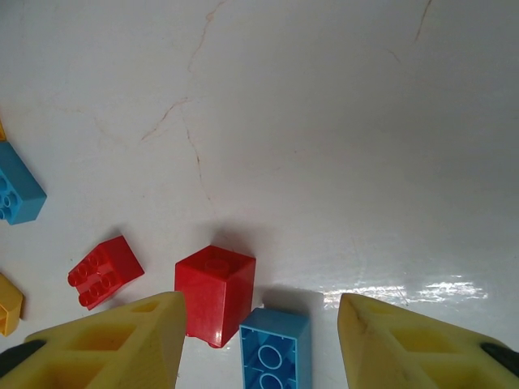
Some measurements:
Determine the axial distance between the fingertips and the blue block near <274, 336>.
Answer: Around 4.5 centimeters forward.
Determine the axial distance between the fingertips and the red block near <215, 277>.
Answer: Around 5.1 centimeters forward.
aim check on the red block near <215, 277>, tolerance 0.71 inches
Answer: No
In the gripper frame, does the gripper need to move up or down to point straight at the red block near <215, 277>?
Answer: Move down.
